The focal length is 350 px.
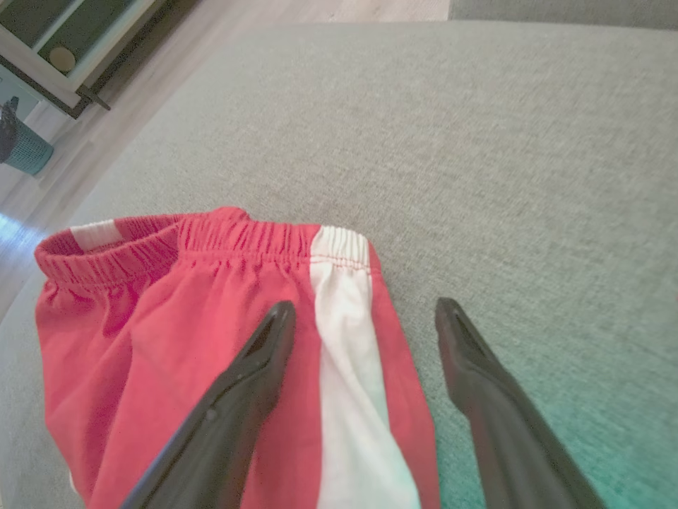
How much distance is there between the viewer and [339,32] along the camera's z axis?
0.302 meters

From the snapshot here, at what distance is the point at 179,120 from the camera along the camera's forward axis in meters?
0.356

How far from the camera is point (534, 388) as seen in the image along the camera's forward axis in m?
0.101

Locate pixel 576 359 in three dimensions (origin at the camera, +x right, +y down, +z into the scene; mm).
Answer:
(73, 32, 100)

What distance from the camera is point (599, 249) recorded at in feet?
0.371

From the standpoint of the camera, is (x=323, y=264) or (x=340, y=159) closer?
(x=323, y=264)

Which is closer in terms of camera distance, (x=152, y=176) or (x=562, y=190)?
(x=562, y=190)

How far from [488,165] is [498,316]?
0.233ft

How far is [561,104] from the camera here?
154 millimetres

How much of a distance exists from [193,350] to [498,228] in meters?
0.121

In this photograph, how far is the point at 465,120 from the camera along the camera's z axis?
0.573 ft

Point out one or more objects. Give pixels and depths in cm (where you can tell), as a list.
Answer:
- small bin [5,138]
- red fabric [139,339]: 12.3 cm

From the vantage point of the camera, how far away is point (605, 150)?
132 millimetres

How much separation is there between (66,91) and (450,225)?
2.154 metres

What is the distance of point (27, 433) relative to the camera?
23.3 centimetres

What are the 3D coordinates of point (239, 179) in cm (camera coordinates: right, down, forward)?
(-6.7, -5.0, 24.3)

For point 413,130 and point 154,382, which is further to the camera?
point 413,130

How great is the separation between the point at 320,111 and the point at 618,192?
7.10 inches
